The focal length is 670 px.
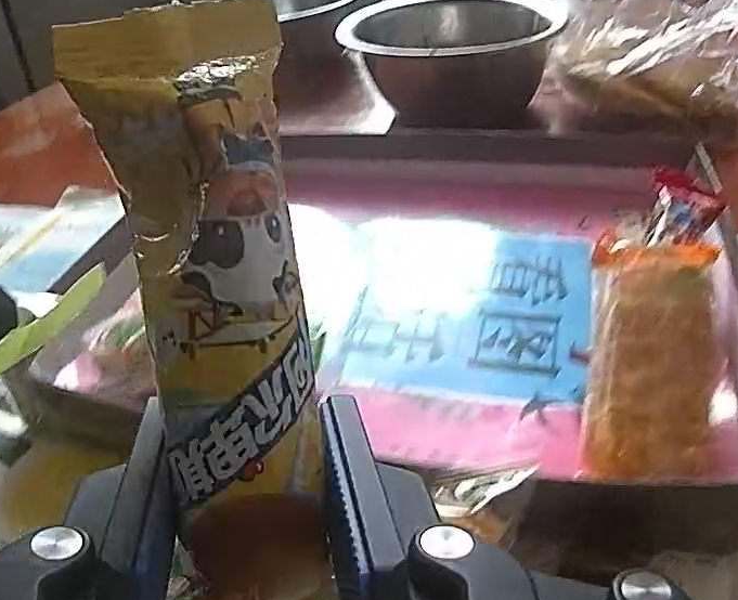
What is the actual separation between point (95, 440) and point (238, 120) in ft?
0.667

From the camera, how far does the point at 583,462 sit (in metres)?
0.212

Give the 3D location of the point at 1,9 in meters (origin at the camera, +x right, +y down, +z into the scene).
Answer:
(-0.590, -0.476, 0.892)

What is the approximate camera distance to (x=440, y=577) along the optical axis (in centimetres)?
7.8

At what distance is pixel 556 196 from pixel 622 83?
0.128m

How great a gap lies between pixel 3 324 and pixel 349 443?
119mm

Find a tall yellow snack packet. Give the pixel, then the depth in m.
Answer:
[220, 246], 0.093 m

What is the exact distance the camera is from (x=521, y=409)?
245mm

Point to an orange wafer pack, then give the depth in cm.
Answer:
(654,354), 20.6 cm

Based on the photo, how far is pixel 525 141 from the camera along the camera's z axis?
361 mm

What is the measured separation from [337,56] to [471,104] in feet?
0.782

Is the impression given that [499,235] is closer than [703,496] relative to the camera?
No

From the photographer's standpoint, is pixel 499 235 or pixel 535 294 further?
pixel 499 235

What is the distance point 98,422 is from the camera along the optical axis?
23.8 centimetres

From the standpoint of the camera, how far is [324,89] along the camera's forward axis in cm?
56.9

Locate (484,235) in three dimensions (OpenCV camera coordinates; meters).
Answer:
(0.060, -0.032, 0.338)

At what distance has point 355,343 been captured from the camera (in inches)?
11.18

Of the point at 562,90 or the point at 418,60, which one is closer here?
the point at 418,60

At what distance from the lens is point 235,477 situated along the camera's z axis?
3.90 inches
